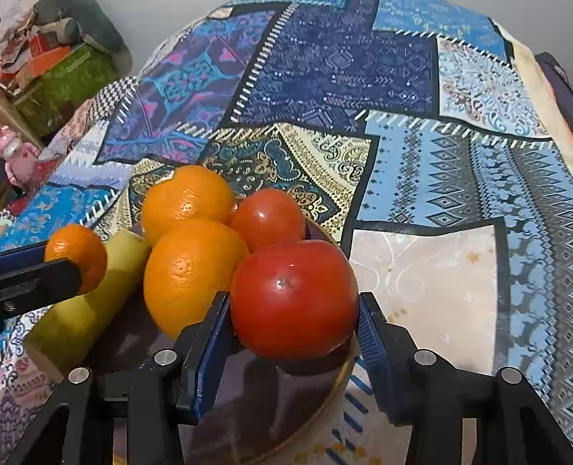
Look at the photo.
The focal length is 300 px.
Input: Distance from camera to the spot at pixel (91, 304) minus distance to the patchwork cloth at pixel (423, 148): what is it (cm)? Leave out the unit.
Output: -8.4
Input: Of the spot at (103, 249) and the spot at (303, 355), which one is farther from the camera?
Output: spot at (103, 249)
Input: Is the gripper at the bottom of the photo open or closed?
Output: It is partly open, with its fingers closed around a round red item.
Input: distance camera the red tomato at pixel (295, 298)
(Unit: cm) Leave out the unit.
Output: 9.4
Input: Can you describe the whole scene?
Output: A black gripper holds a round red item over a dark brown plate with orange and red round items and a long yellow-green one. The plate sits on a patchwork-patterned cloth with a lot of blue in it. Part of another black gripper with an orange item shows at the left edge.
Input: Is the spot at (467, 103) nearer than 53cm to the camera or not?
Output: Yes
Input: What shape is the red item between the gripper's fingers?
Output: Round, slightly flattened
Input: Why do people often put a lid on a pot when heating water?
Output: A lid keeps heat in, so the water boils faster.
